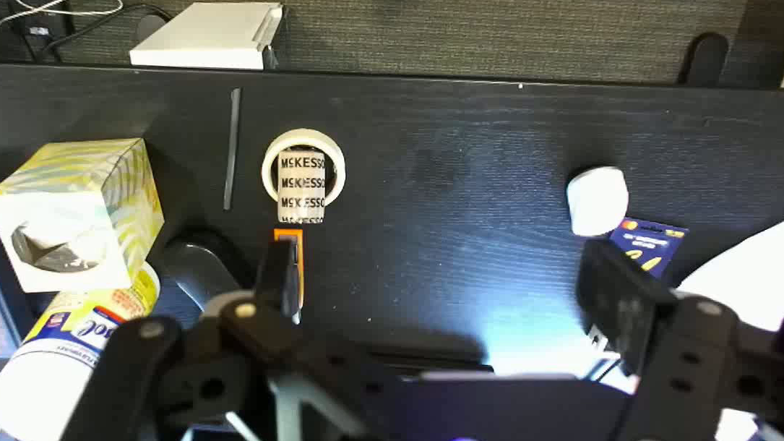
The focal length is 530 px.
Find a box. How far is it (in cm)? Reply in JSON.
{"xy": [75, 204], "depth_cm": 49.6}
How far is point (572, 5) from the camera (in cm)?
123.7
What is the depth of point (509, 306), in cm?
73.1
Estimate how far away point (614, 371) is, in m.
0.785
